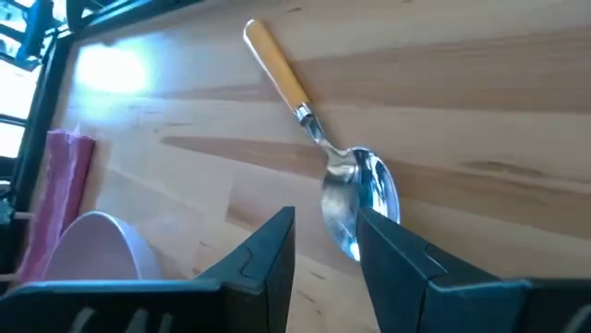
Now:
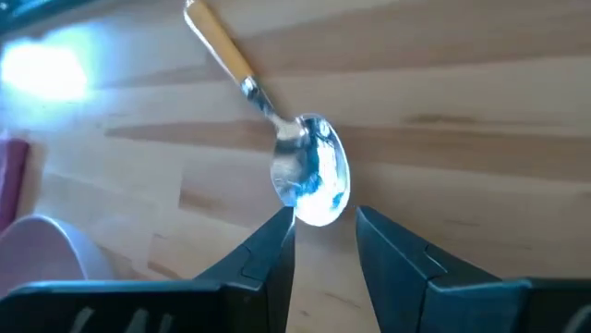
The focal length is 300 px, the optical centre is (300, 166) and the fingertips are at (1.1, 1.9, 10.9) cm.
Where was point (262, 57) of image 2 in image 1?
[317, 83]
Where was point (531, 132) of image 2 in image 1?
out of view
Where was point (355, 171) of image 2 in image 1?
[405, 209]
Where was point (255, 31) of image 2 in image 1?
[312, 56]
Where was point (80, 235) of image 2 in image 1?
[135, 233]
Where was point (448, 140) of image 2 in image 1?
[511, 190]
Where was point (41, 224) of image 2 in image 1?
[101, 220]
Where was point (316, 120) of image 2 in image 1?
[368, 155]
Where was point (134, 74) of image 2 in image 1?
[193, 87]
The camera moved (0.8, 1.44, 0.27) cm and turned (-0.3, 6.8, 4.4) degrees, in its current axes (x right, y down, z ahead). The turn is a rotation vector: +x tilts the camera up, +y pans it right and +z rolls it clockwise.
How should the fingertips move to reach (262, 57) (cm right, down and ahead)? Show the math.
In image 1: (317, 83)
Lens distortion: small
Corrected for the turn = (317, 83) rotated by (0.3, -6.8, -4.4) degrees = (275, 81)
Parallax in y = 81 - 57 = 24 px
Pixels from centre = 81 - 166 = -85 px
Depth = (focal length · move down - pixels from centre · move ahead) / parallax = (300 · 1.44 - (-85) · 0.27) / 24 = (432 - (-22.95)) / 24 = 454.95 / 24 = 19.0 cm
Right of the camera = (x - centre x) · depth / focal length = (262 - 300) · 19.0 / 300 = -2.4 cm
Down from the camera = (y - centre y) · depth / focal length = (57 - 166) · 19.0 / 300 = -6.9 cm
Offset = (right, down, depth) - fingertips = (-2.4, -6.9, 19.0) - (1.1, 1.9, 10.9) = (-3.5, -8.8, 8.1) cm
Would closing now pinch that exact spot? no
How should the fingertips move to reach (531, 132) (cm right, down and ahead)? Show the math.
In image 1: out of view, so can't triangulate
Depth by eye ≈ 11.2 cm
Right of the camera = (x - centre x) · depth / focal length = (531 - 300) · 11.2 / 300 = 8.6 cm
Down from the camera = (y - centre y) · depth / focal length = (132 - 166) · 11.2 / 300 = -1.3 cm
Offset = (right, down, depth) - fingertips = (8.6, -1.3, 11.2) - (1.1, 1.9, 10.9) = (7.5, -3.2, 0.3) cm
Would closing now pinch that exact spot? no
